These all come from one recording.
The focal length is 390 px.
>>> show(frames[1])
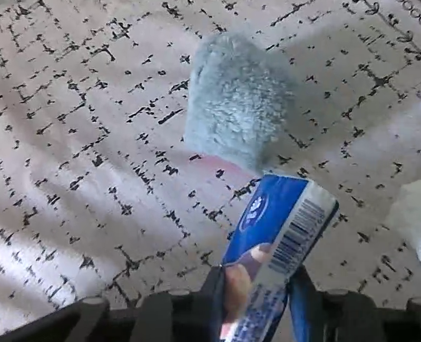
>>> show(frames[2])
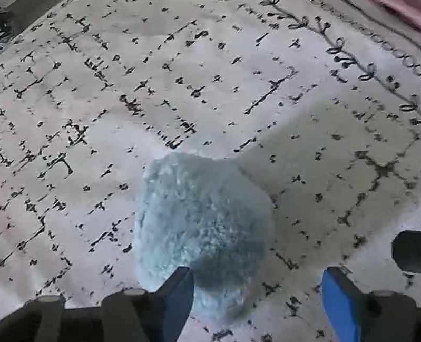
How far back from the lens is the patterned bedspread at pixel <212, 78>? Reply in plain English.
Depth: 303 mm.

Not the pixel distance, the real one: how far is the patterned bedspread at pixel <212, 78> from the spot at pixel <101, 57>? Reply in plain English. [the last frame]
It's about 105 mm.

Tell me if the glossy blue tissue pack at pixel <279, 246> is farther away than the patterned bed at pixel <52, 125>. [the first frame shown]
no

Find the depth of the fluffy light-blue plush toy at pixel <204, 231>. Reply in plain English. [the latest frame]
Roughly 170 mm from the viewpoint.

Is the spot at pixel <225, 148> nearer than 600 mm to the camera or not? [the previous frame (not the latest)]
yes

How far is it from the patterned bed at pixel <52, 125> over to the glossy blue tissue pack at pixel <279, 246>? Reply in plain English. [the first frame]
That's roughly 234 mm.

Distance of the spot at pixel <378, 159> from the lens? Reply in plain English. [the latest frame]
Close to 251 mm.

